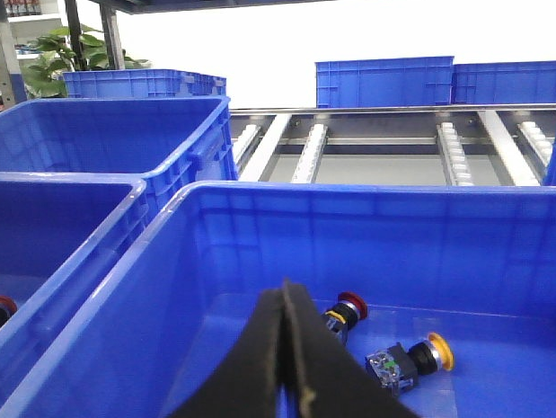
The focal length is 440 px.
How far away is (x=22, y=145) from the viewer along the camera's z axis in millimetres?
855

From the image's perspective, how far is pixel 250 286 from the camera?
55.7cm

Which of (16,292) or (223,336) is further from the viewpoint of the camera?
(16,292)

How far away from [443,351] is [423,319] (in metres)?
0.071

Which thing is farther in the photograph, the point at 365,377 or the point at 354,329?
the point at 354,329

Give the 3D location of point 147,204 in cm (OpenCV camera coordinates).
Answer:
(-15.1, -0.5, 51.3)

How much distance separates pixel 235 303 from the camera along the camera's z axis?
0.554m

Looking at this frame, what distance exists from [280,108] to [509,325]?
32.66 inches

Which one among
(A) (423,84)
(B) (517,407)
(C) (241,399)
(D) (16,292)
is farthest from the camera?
(A) (423,84)

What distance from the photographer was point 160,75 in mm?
1578

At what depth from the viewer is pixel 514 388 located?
42.8cm

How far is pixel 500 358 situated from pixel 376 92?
1110 mm

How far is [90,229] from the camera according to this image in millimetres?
563

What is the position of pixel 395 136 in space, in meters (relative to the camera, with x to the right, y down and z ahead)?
(0.292, -0.181, 1.100)

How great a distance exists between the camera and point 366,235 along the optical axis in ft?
1.585

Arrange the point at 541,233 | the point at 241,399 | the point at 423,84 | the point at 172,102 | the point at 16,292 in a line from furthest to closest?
1. the point at 423,84
2. the point at 172,102
3. the point at 16,292
4. the point at 541,233
5. the point at 241,399

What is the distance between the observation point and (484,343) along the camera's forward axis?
476 millimetres

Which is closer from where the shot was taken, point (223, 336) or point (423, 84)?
point (223, 336)

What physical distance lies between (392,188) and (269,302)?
14.69 inches

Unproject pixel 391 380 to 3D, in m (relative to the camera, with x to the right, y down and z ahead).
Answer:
(0.106, 0.161, 0.422)

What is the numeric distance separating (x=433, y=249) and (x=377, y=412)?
0.439m

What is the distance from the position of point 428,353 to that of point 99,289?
31.0 cm

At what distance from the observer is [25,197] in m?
0.556
